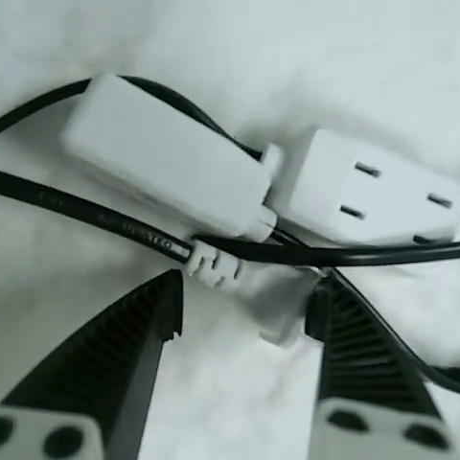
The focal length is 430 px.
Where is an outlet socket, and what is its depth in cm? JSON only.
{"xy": [370, 193], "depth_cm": 11.5}
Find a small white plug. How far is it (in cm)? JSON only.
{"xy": [274, 309], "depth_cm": 13.5}
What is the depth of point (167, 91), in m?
0.127
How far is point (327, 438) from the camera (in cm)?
7.2
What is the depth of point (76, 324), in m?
0.131
